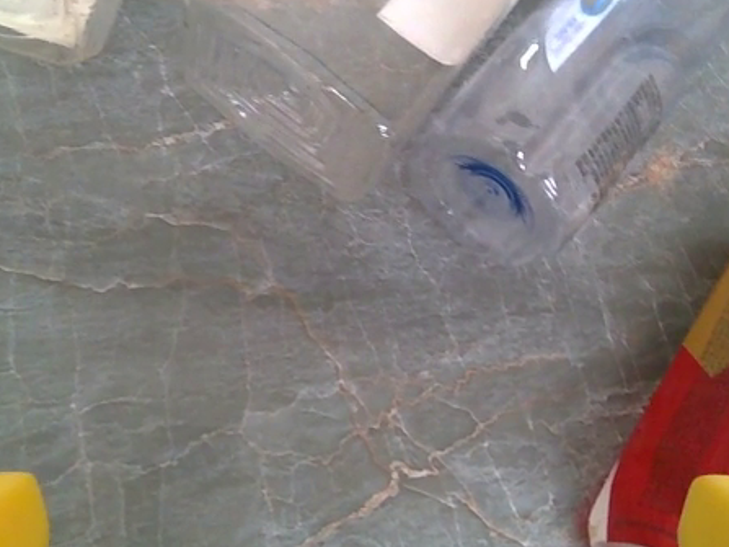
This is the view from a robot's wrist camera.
Suppose the camera faces due south. Is the blue-tinted bottle at (591,71) on the east or west side of the white-labelled bottle at (379,22)?
west
If someone blew on the blue-tinted bottle at (591,71) from the side facing away from the middle of the photo, which way would it drift in the image, left or right?
left
